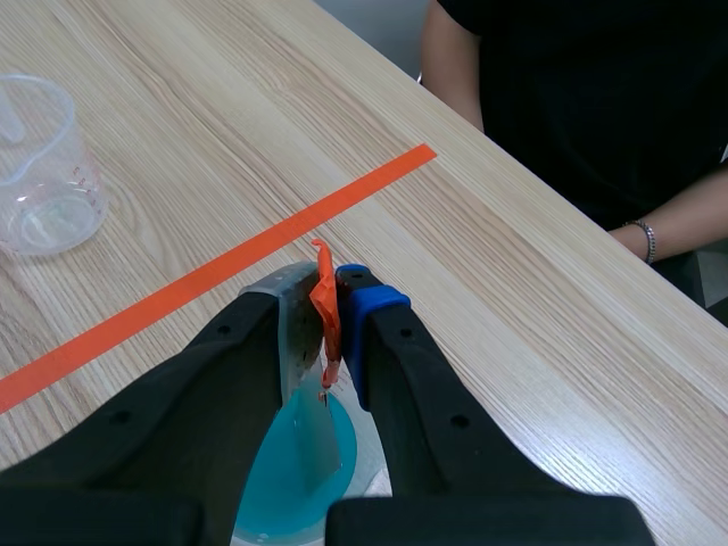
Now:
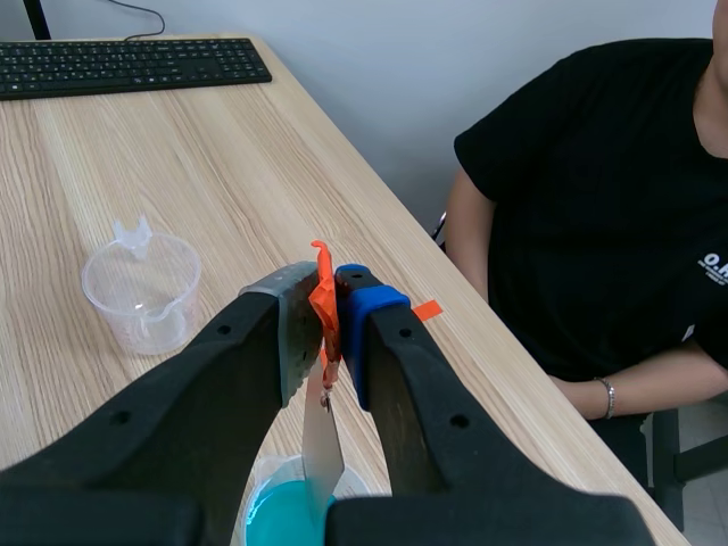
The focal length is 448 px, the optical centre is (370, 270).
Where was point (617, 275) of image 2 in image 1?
[645, 86]
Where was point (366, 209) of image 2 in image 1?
[320, 52]
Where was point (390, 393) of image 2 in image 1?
on the gripper
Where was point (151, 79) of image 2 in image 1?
out of view
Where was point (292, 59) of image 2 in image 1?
out of view
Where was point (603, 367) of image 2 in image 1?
[637, 205]
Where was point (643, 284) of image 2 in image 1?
[680, 91]
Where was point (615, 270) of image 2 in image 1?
[644, 79]
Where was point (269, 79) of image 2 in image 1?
out of view
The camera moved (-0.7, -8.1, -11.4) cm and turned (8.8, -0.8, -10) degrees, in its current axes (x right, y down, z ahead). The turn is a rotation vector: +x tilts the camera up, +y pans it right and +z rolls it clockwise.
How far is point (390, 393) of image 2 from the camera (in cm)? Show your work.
In image 1: it moves with the camera, so can't triangulate
Estimated depth ~ 8.6 cm
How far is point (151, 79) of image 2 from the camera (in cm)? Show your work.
In image 1: out of view, so can't triangulate
Estimated depth ~ 66.3 cm
